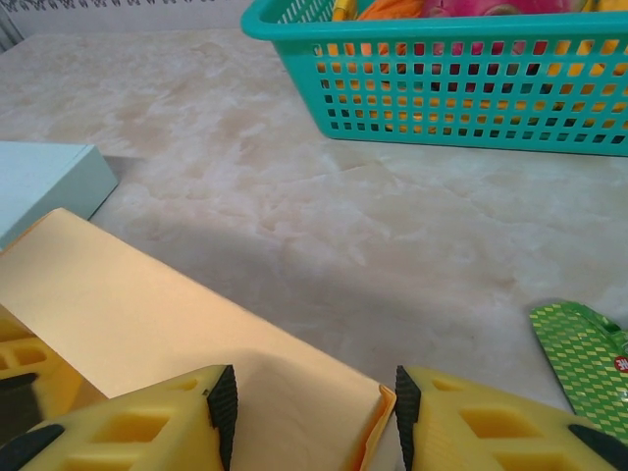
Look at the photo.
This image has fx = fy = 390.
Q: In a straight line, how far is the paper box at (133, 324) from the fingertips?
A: Roughly 2.4 in
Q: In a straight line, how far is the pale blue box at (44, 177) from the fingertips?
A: Roughly 11.2 in
